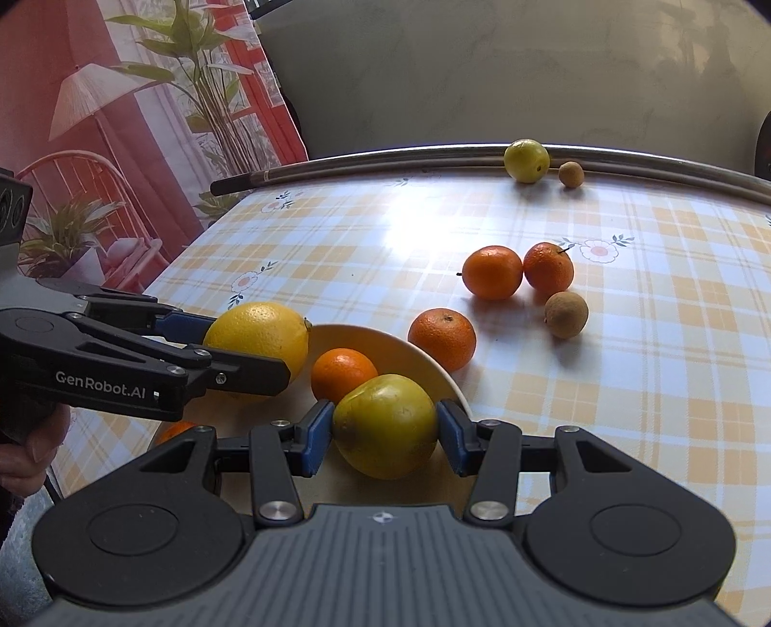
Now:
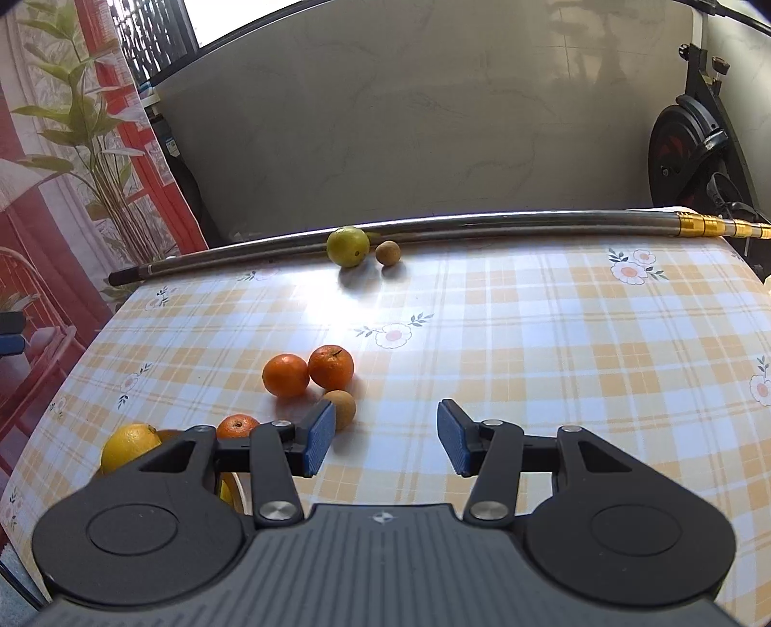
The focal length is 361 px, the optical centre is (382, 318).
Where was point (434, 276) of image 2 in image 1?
[622, 204]
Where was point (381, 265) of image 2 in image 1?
[563, 185]
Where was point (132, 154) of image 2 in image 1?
[240, 71]
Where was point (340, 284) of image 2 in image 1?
[520, 197]
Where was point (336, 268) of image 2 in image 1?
[509, 183]
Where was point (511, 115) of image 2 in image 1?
[629, 86]
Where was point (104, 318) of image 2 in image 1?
[195, 234]
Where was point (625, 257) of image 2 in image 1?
out of view
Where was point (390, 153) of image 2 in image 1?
[506, 107]
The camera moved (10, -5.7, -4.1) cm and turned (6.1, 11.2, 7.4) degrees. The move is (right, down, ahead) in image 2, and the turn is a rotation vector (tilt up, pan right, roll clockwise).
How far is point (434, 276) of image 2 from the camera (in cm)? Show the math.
In image 1: (622, 204)
Lens distortion: too large to triangulate
Estimated depth: about 35.7 cm
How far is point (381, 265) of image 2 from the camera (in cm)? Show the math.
In image 1: (563, 185)
Lens distortion: too large to triangulate
Estimated depth: about 39.5 cm
